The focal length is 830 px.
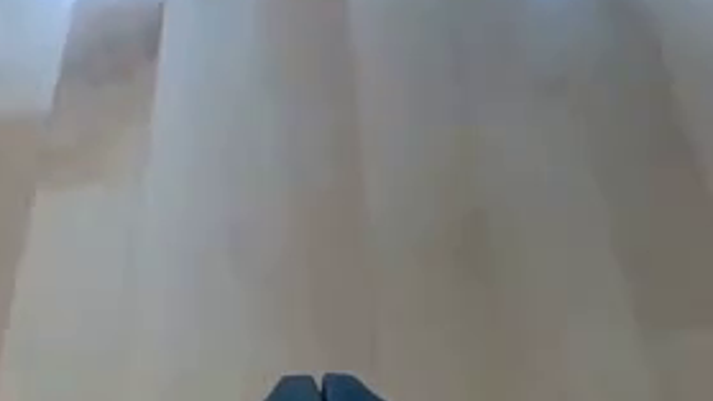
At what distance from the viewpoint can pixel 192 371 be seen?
29.1 cm

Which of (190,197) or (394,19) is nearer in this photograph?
(190,197)

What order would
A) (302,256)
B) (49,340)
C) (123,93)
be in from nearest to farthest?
1. (49,340)
2. (302,256)
3. (123,93)

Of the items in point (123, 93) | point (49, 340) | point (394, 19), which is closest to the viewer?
point (49, 340)

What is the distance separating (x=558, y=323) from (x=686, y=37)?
17.2 cm

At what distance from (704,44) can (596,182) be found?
0.102m

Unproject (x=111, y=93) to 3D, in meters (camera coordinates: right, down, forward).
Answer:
(-0.114, -0.049, 0.376)

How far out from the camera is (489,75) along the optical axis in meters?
0.390

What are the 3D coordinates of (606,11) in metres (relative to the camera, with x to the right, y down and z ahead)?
(0.116, -0.088, 0.419)

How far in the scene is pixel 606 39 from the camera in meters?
0.406

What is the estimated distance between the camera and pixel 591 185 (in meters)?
0.352

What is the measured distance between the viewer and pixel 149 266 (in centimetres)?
31.8

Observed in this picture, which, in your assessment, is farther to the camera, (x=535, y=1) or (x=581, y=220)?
(x=535, y=1)

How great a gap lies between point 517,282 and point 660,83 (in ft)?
0.422

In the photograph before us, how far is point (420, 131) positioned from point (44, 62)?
7.13 inches

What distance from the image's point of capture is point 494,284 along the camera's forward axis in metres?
0.320

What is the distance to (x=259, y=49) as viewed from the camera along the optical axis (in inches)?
15.60

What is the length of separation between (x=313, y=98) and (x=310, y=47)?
33 mm

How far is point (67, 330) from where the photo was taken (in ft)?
0.981

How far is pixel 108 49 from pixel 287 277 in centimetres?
15.8

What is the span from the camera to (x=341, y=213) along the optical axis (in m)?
0.338

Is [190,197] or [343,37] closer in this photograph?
[190,197]

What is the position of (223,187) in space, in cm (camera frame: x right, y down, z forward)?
(-5.7, -0.5, 34.4)
